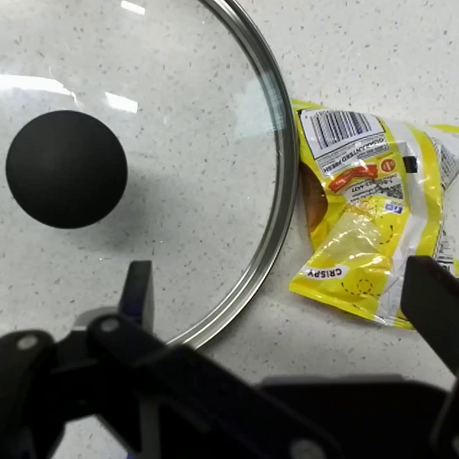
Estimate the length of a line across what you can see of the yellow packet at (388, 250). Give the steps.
Actual size ≈ 12.3 cm
Edge pixels: (388, 325), (390, 119)
Size in the image = sqrt((390 - 388)^2 + (325 - 119)^2) = 206 px
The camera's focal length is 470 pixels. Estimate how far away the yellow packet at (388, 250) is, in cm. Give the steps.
Distance = focal length * actual size / size in the image = 470 * 12.3 / 206 = 28.1 cm
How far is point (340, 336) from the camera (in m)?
0.338
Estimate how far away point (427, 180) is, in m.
0.262
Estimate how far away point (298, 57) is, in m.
0.306
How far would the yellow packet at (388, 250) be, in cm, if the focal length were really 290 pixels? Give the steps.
Distance = focal length * actual size / size in the image = 290 * 12.3 / 206 = 17.3 cm
